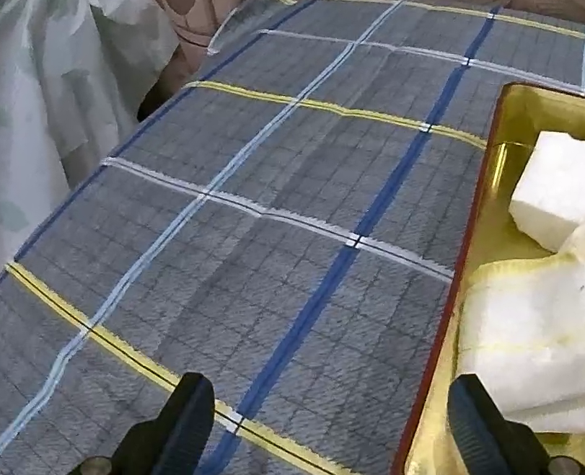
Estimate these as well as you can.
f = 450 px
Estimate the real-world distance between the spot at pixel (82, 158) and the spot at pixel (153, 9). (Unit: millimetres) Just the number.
281
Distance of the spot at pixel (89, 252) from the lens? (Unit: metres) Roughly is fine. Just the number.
0.26
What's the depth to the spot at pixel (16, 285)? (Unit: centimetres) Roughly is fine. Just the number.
25
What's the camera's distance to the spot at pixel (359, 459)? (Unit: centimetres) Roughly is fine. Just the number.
16
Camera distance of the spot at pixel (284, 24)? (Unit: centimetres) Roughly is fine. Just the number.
43
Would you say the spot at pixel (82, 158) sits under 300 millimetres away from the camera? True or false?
false
